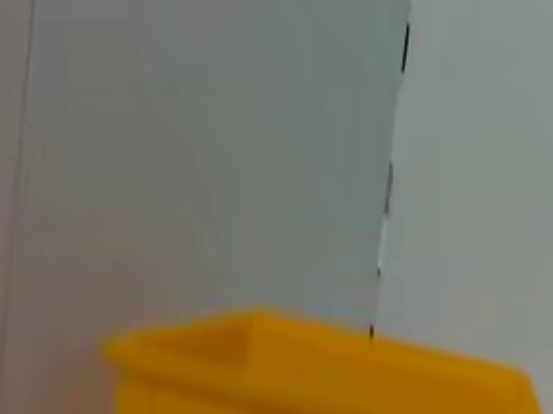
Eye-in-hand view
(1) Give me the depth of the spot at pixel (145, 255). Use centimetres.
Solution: 70.5 cm, roughly.
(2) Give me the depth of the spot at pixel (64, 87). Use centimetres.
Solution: 62.9 cm, roughly.
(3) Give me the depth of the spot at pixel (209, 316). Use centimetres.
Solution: 76.8 cm, roughly.
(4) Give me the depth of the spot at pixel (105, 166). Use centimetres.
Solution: 66.4 cm, roughly.
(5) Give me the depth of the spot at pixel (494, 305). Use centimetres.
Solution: 92.7 cm, roughly.
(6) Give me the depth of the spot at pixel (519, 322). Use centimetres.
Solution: 92.0 cm, roughly.
